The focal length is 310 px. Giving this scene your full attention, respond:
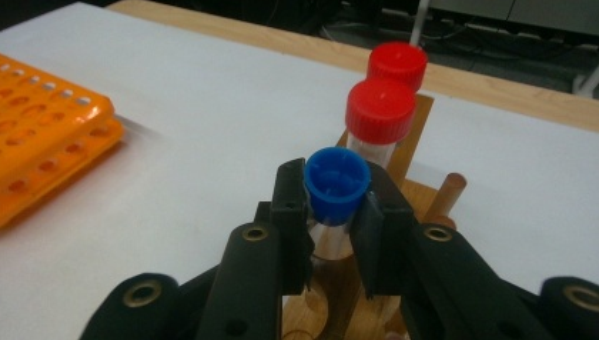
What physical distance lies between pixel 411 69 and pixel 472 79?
32.4 centimetres

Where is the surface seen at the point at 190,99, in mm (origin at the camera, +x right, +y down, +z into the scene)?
(-113, -73, 321)

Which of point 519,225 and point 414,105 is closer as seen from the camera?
point 414,105

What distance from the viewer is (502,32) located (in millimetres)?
1734

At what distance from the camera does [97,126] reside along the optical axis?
0.785 feet

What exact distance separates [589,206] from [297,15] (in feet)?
5.010

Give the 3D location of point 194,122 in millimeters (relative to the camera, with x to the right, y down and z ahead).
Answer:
(-100, -46, 295)

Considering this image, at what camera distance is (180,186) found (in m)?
0.242

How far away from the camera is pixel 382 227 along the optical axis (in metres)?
0.073

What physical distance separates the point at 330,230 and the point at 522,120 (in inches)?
11.51

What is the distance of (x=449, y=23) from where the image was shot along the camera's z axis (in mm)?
1808

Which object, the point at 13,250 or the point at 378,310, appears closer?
the point at 378,310

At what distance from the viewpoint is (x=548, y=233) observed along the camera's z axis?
0.209m

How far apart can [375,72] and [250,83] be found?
0.815 feet

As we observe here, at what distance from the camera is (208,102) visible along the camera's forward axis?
31.8 cm

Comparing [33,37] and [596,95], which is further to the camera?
[596,95]

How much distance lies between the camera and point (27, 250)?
206 millimetres
